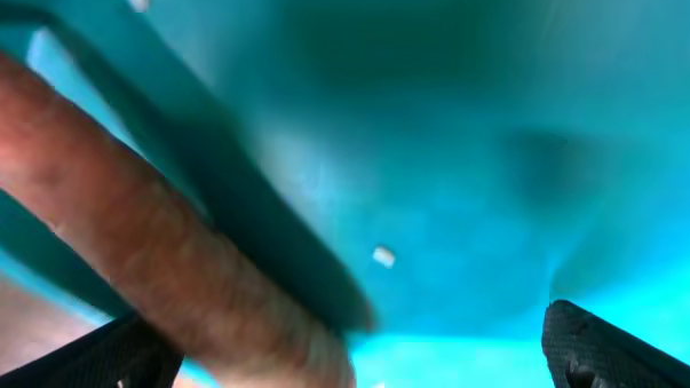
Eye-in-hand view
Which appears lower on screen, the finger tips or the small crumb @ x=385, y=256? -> the finger tips
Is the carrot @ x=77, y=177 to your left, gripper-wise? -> yes
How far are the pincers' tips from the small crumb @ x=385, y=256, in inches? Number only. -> 0.6
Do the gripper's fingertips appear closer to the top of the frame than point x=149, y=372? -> yes
